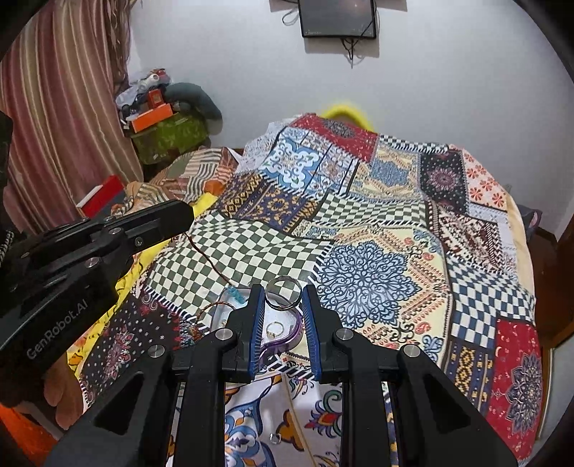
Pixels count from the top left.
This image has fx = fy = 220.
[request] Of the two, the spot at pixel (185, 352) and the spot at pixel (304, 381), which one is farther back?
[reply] the spot at pixel (304, 381)
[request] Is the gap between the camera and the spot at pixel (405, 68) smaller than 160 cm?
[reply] yes
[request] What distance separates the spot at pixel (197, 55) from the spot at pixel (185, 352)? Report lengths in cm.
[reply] 178.3 cm
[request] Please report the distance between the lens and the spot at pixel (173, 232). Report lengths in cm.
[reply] 11.2 cm
